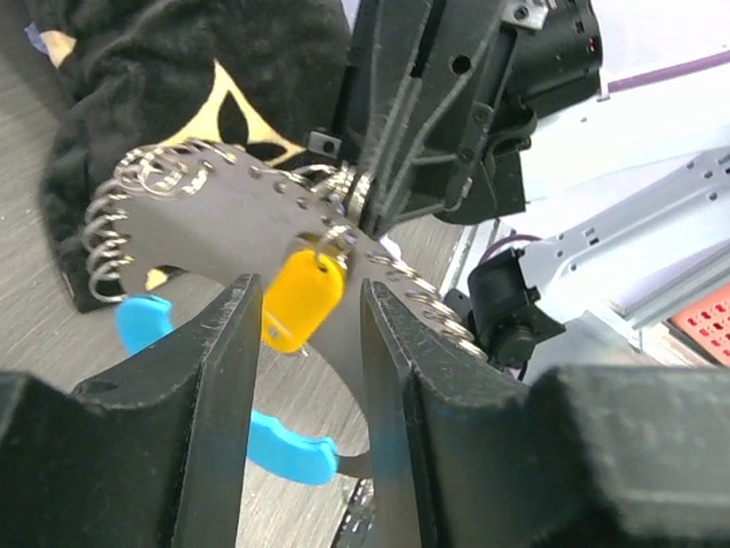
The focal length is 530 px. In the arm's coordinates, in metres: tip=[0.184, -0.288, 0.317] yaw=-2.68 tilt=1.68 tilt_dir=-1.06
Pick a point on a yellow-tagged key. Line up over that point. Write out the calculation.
Yellow-tagged key: pixel (300, 292)
Spot straight below the gripper: below the picture
Offset right in the picture ~ 0.006 m
Offset up in the picture ~ 0.016 m
Picture right, in the arm's axes = (cos(yaw), sin(yaw)) = (cos(-2.68), sin(-2.68)) = (-0.895, -0.445)
Picture up, in the arm's axes = (-sin(yaw), cos(yaw)) = (0.445, -0.895)
Move = offset right * picture right + offset up * picture up = 0.006 * (-0.895, -0.445) + 0.016 * (0.445, -0.895) = (0.002, -0.017) m
New position = tip + move = (0.184, -0.288) + (0.002, -0.017) = (0.186, -0.305) m
Distance to move = sqrt(0.002**2 + (-0.017)**2) = 0.017 m
Lined up already (within 0.02 m)? 0.017 < 0.02, so yes
